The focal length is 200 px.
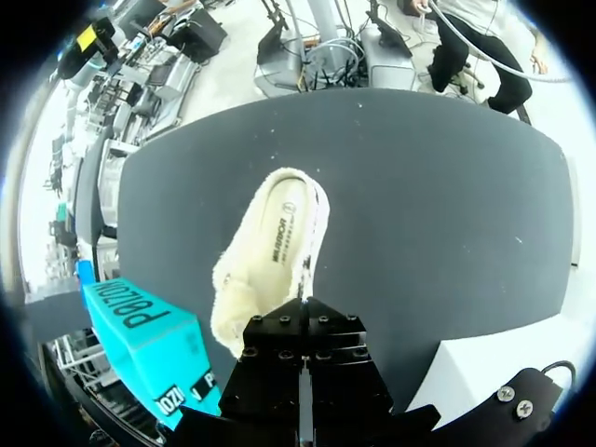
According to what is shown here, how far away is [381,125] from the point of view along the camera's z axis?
0.684 feet

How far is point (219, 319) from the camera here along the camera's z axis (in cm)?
13.6

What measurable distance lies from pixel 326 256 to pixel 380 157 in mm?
135

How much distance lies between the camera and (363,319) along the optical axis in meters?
0.219

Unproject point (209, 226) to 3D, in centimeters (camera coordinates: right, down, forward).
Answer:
(-14.4, -0.4, 27.9)

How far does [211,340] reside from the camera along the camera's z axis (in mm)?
291

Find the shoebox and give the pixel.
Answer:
(144,340)

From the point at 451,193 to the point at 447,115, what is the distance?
115mm

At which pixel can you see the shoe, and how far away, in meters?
(275, 251), 0.180 meters

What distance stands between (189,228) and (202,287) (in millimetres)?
101

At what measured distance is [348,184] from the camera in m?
0.222

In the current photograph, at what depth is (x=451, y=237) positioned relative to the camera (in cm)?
18.7

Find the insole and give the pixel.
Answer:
[281,228]

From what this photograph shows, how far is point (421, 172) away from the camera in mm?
197

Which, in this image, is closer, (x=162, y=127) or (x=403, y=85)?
(x=403, y=85)

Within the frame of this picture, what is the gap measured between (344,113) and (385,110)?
55 mm

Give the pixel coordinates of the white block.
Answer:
[483, 373]

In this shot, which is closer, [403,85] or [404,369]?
[404,369]

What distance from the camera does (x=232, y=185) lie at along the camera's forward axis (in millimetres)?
266

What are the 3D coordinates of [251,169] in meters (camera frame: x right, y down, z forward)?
(-0.072, -0.083, 0.257)

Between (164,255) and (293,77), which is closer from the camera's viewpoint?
(164,255)
